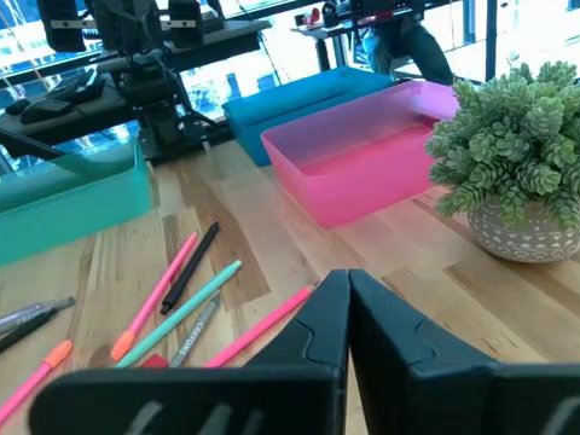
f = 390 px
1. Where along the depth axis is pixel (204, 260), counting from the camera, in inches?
16.8 in
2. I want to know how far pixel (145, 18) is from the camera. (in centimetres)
50.1 cm
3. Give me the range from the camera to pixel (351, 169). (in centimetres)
39.0 cm
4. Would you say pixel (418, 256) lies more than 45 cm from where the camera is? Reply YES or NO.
NO
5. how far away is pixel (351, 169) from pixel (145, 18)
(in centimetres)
33.5 cm
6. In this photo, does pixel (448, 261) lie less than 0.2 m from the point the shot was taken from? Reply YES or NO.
NO
